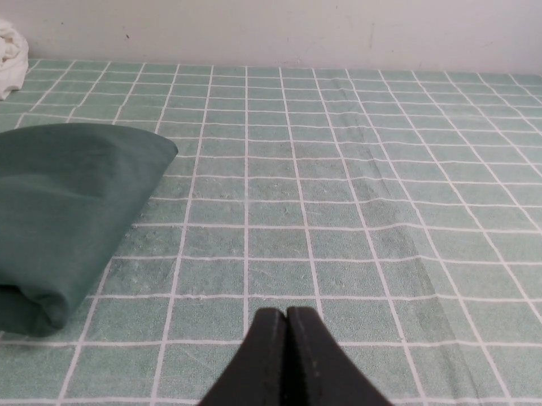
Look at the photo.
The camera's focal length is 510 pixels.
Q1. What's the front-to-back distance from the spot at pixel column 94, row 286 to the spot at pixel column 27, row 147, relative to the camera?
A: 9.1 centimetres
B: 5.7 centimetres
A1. B

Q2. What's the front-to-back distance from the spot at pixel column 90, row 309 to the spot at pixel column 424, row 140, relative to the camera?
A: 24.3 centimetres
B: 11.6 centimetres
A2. A

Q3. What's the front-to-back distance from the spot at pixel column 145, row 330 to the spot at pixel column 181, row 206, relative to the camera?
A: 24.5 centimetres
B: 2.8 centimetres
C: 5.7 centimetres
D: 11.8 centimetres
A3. D

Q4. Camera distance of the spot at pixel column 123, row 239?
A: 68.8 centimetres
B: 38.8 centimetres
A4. B

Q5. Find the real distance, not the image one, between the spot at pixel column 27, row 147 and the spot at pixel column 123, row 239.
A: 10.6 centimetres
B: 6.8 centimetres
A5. A

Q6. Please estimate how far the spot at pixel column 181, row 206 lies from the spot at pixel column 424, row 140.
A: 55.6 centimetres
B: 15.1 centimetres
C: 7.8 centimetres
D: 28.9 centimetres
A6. D

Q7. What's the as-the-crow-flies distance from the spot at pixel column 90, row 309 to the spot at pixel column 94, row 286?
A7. 2.2 centimetres

